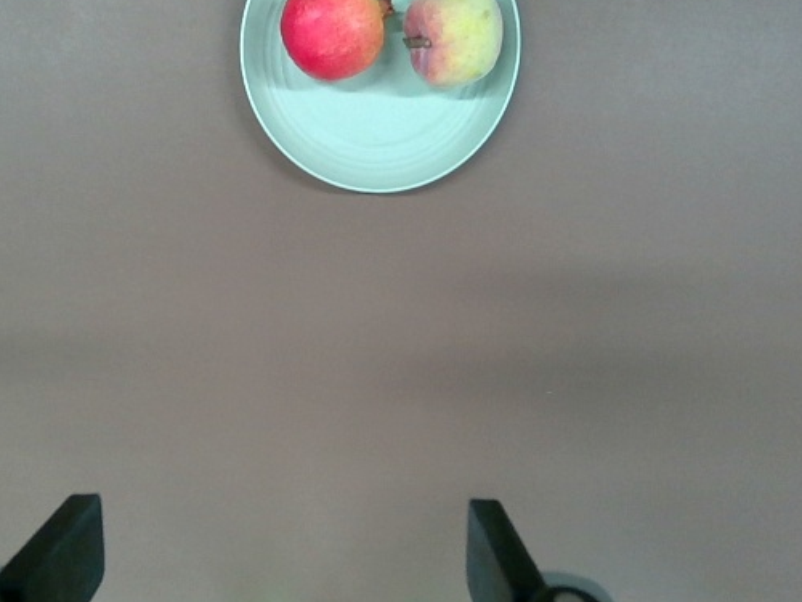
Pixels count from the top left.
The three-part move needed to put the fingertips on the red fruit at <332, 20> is 0.6 in to the right, 8.6 in up and 12.2 in forward.
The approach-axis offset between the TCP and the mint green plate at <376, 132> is 15.2 in.
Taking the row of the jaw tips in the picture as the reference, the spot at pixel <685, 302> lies above it.
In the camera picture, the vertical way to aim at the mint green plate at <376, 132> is up.
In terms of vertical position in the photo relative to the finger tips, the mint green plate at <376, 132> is further up.
